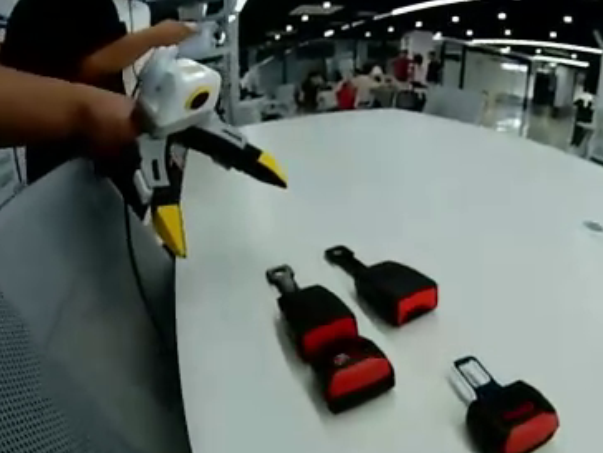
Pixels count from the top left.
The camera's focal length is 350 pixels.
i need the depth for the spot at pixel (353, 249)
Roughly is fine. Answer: It's 0.43 m away.
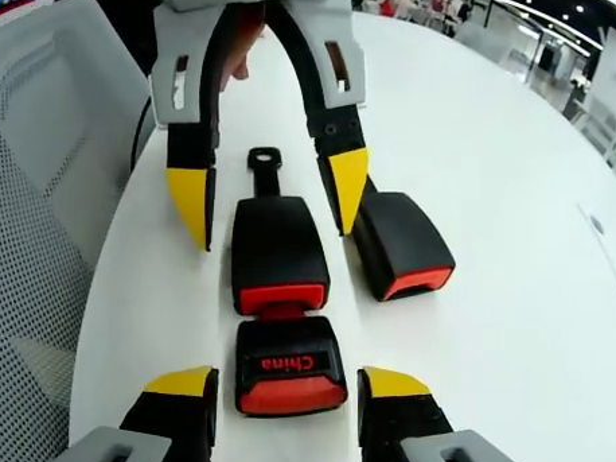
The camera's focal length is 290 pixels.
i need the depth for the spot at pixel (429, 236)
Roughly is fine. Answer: It's 0.18 m away.
